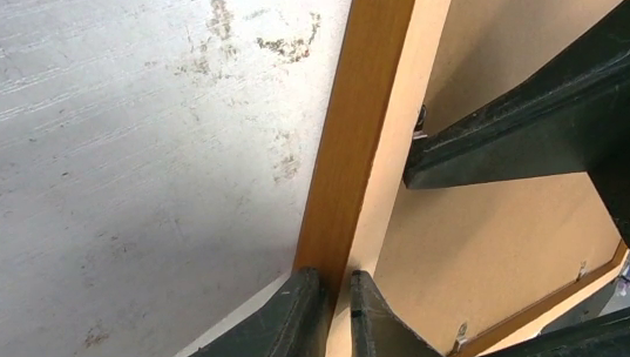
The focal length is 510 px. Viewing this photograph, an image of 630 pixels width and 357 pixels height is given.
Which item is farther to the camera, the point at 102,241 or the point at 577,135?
the point at 577,135

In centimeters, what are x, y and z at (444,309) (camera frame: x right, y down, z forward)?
(5.9, 6.0, 22.4)

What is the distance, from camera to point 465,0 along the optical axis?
0.494 feet

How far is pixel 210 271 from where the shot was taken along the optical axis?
0.134 meters

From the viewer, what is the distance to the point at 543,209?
10.59 inches

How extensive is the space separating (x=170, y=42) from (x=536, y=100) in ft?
0.311

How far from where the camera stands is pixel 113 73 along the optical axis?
101mm

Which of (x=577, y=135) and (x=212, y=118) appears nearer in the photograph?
(x=212, y=118)

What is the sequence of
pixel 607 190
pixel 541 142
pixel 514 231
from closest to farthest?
pixel 541 142, pixel 607 190, pixel 514 231

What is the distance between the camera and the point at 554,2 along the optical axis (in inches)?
7.39

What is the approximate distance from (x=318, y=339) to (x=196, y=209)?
4.7 centimetres

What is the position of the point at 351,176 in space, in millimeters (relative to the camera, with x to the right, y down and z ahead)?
(10, 0, 138)

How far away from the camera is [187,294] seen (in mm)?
131

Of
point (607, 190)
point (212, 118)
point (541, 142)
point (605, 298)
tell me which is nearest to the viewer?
point (212, 118)

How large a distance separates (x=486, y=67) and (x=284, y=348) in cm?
12.7

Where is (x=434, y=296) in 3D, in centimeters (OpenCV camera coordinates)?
(5.2, 5.1, 21.2)

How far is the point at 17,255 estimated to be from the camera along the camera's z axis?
3.92 inches

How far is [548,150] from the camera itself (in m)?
0.155

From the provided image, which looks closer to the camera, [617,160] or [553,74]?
[553,74]

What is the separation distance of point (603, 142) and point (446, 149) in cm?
5.7

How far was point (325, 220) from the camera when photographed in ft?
0.476

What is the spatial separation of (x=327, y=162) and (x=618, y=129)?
93 millimetres

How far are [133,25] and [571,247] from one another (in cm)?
32.8
